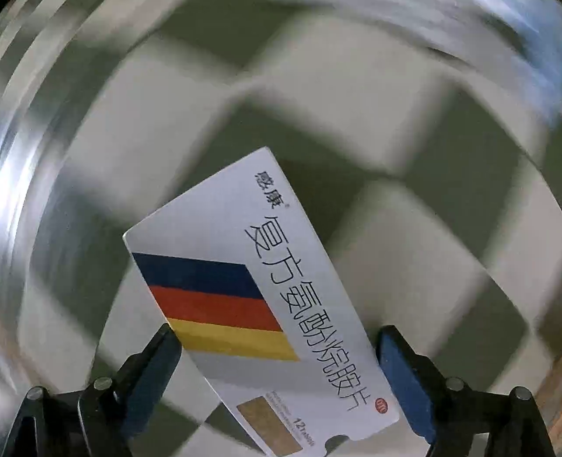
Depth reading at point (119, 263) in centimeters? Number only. 12.8
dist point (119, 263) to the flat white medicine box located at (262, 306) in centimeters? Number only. 8.6
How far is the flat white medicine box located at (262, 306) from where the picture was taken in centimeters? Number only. 10.1
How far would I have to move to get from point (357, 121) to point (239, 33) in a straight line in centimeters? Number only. 8.3
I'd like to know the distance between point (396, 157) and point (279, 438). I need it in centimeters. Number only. 15.1
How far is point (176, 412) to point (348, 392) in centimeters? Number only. 10.8
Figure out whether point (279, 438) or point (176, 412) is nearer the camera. point (279, 438)
